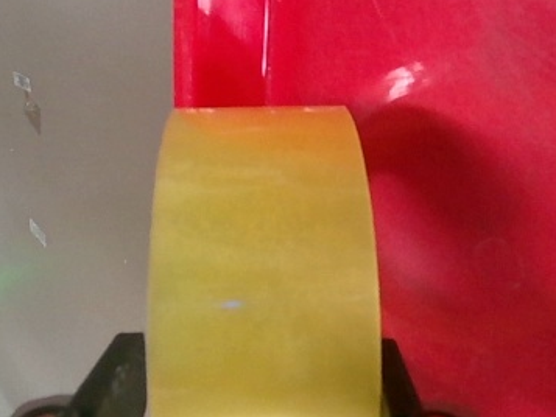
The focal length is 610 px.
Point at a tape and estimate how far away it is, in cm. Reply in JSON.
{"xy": [267, 285], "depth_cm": 12.7}
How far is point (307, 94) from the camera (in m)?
0.228
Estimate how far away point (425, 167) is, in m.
0.195
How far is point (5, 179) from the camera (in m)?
0.536
